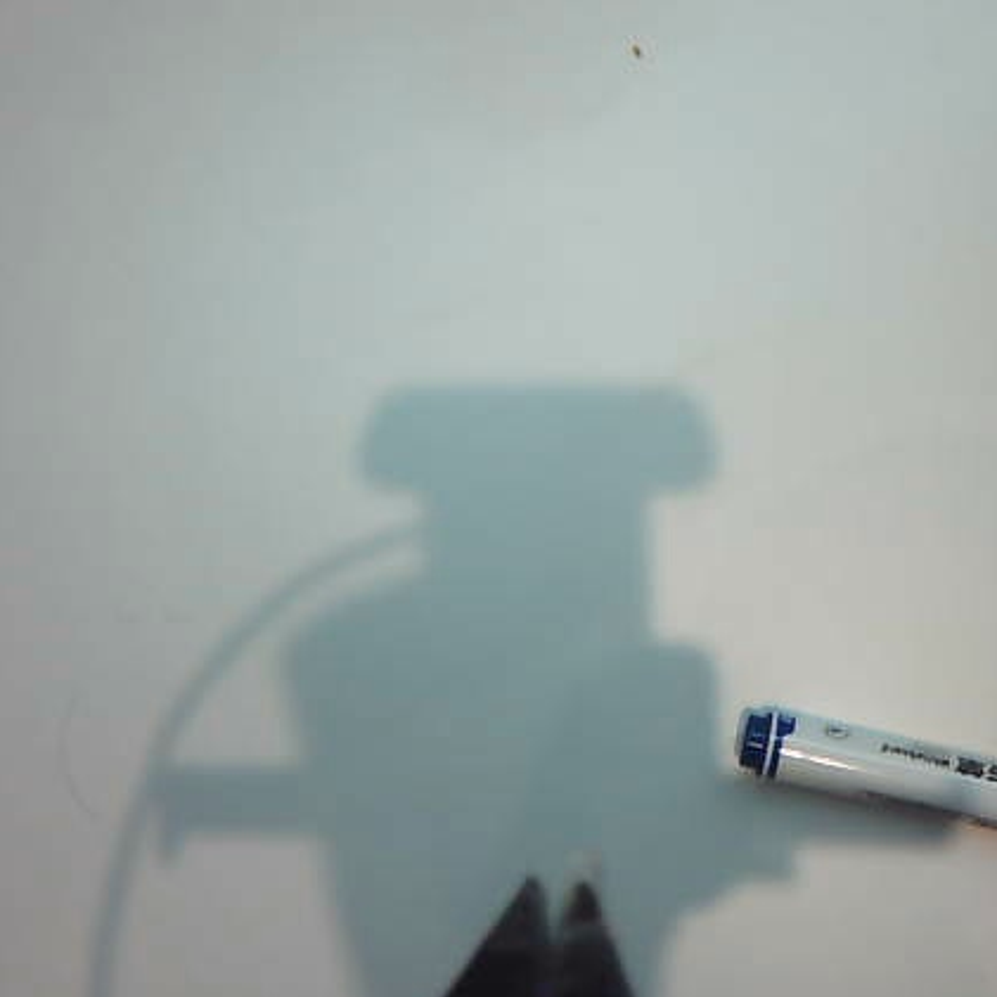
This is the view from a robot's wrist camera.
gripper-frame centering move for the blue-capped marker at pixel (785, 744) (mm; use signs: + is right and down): (37, 95)
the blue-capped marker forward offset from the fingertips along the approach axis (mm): 128
